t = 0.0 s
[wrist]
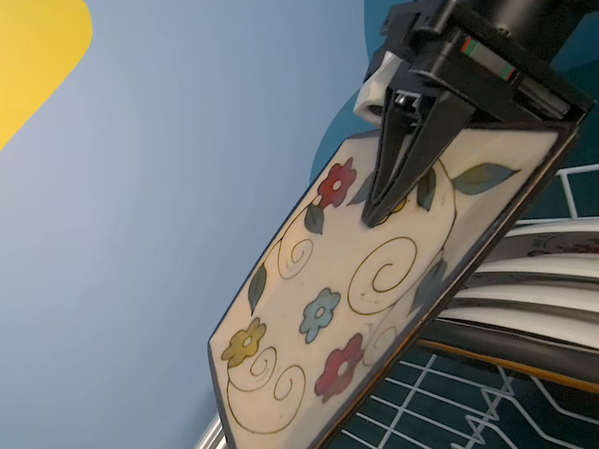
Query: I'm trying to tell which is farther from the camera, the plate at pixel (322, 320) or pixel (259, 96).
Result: pixel (259, 96)
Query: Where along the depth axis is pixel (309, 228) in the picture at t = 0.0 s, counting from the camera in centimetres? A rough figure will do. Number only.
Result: 35
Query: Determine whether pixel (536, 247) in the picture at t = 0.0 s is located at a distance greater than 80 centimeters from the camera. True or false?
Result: false
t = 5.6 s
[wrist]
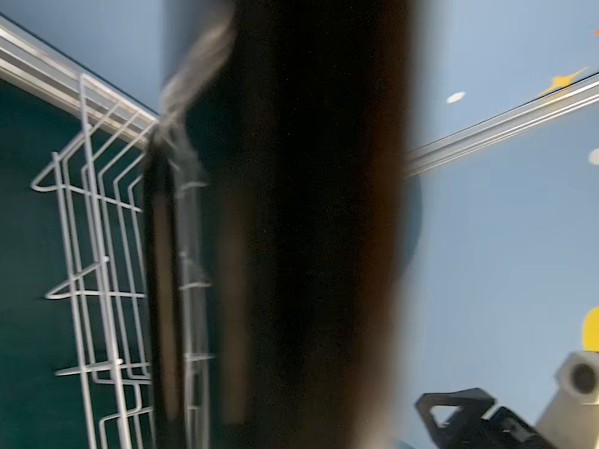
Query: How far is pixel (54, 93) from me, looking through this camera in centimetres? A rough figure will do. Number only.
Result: 42
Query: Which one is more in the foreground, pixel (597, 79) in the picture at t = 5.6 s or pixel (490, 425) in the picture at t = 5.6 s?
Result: pixel (490, 425) in the picture at t = 5.6 s
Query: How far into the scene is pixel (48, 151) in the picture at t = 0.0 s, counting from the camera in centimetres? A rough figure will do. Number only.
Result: 44
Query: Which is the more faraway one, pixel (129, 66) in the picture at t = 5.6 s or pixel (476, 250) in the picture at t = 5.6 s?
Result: pixel (476, 250) in the picture at t = 5.6 s
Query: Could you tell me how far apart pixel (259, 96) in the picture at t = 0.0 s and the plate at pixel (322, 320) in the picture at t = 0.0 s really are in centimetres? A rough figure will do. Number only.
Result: 42
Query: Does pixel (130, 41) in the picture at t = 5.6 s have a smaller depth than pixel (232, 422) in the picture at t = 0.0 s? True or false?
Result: false
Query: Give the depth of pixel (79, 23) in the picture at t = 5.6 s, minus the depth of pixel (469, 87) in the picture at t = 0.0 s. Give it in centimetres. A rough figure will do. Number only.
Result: 15
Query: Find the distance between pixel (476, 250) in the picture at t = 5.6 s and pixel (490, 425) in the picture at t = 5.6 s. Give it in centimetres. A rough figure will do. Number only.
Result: 57
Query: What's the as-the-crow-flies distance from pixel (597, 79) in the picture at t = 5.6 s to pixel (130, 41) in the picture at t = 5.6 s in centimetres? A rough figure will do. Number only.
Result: 79
